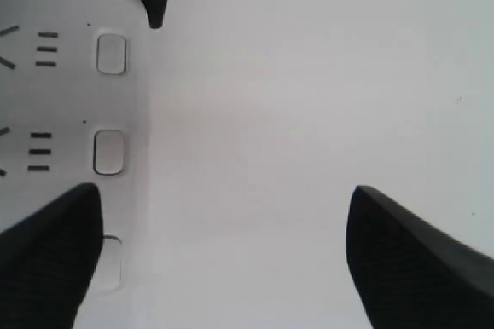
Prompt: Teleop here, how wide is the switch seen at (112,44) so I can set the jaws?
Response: 11 mm

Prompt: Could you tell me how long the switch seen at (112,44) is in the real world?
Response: 18 mm

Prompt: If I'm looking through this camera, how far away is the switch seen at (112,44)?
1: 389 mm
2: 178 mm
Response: 2

